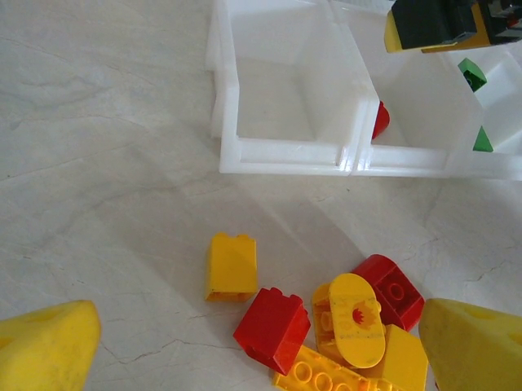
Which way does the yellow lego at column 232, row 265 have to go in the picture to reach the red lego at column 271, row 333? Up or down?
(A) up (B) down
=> (B) down
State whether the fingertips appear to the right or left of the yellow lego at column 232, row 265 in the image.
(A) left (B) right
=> (B) right
